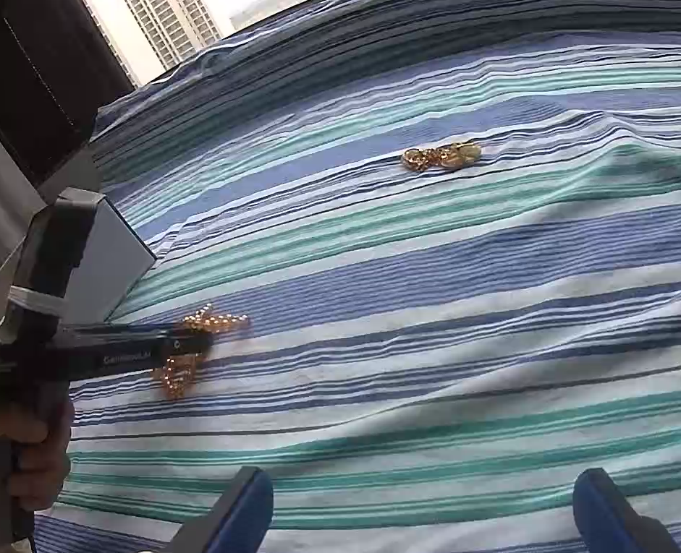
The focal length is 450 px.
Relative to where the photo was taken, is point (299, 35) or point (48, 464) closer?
point (48, 464)

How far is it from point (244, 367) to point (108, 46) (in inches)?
34.81

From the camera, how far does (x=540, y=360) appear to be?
0.198 m

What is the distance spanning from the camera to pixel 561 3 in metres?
0.485

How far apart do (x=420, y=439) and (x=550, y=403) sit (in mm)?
66

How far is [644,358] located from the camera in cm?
17.7

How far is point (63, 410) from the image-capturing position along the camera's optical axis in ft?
0.725

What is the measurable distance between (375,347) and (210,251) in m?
0.240

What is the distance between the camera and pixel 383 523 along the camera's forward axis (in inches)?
7.16

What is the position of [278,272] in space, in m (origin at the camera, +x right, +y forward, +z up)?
(-0.050, 0.355, 0.004)

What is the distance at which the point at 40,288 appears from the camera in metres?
0.207

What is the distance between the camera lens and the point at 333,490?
0.205 m

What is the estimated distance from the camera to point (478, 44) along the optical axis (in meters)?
0.555

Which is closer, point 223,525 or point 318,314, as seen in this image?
point 223,525

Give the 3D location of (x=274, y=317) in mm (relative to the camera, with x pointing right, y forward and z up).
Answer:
(-48, 318, -29)

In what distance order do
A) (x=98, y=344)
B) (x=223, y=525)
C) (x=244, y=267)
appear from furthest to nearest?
(x=244, y=267)
(x=98, y=344)
(x=223, y=525)

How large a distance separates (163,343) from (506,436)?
202mm

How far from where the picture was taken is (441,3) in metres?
0.539

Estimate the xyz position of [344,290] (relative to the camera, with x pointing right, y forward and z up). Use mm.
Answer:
(3, 303, -9)

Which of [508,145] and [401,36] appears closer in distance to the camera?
[508,145]

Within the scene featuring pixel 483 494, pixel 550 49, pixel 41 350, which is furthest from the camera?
pixel 550 49

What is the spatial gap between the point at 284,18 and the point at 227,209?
1.271 ft

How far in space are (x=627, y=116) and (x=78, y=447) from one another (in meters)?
0.564
